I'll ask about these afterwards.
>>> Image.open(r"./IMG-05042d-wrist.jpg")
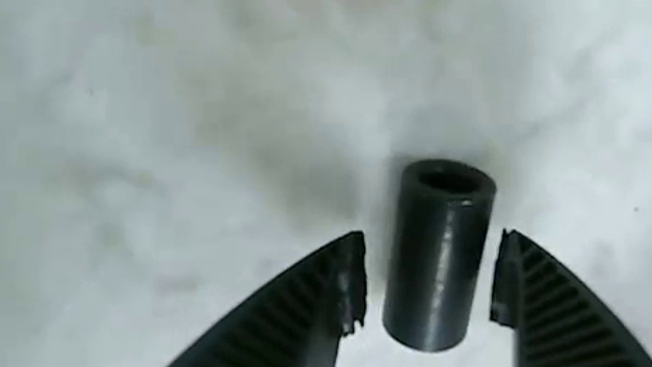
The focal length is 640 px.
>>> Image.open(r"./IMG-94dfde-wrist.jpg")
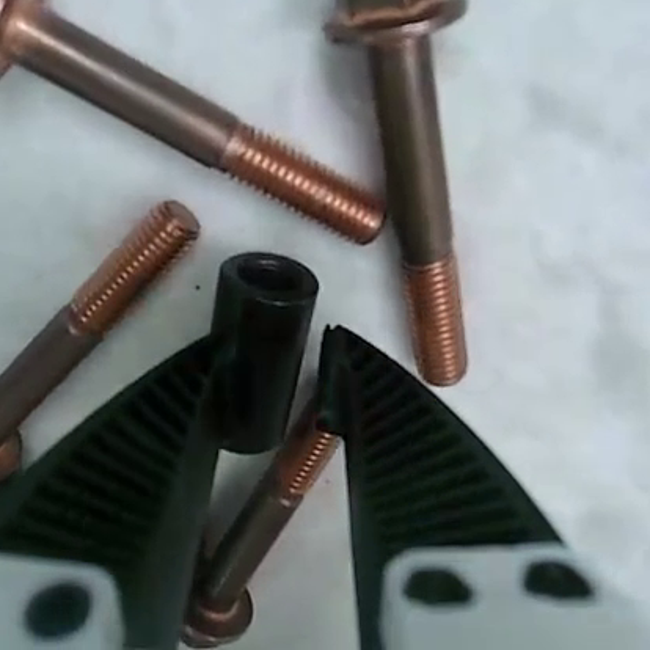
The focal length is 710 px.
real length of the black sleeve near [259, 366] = 0.037 m
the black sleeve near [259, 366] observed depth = 0.123 m
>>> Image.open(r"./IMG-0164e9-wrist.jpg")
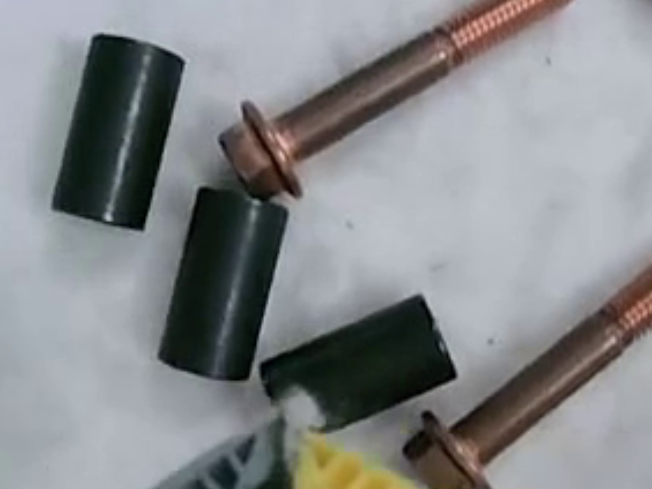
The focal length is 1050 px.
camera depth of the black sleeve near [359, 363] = 0.175 m
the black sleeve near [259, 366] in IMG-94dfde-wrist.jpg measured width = 0.014 m
